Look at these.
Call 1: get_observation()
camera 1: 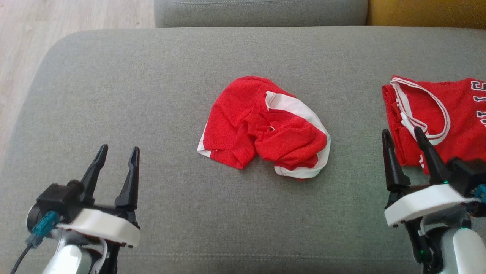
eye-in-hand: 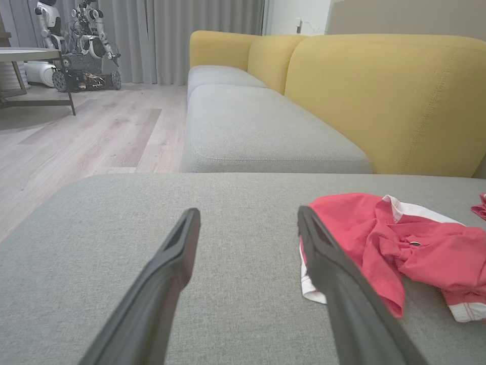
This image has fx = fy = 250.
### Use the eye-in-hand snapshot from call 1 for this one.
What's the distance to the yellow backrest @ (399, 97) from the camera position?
709 mm

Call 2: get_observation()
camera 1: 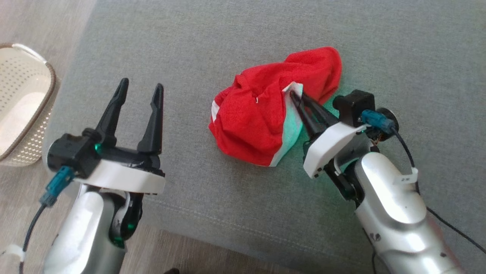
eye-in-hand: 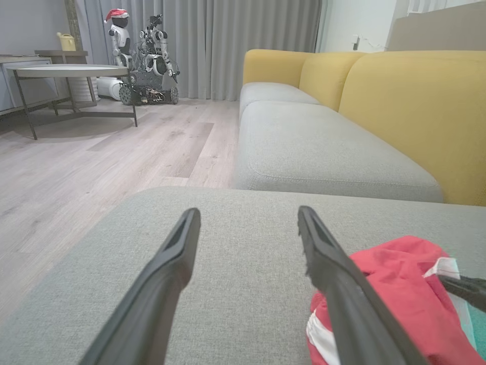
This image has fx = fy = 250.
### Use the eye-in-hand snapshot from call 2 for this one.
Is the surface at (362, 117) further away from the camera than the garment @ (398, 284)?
yep

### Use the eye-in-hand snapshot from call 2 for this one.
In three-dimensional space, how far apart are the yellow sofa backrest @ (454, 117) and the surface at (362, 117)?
569 mm

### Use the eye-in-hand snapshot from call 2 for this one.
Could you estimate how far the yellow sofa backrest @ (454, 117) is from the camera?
691 mm

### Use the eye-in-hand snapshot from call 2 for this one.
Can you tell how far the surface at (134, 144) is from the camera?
1757 mm

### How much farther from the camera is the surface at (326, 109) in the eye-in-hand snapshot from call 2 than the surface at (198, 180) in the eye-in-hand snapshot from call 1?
962 mm

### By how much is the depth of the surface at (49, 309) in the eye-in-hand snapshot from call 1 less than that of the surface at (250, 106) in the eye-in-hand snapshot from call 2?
1229 mm

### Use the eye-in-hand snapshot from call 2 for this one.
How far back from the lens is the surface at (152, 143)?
1800 mm

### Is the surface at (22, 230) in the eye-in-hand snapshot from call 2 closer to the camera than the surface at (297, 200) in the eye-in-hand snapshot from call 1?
nope

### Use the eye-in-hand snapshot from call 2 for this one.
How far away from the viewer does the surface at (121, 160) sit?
1513 mm

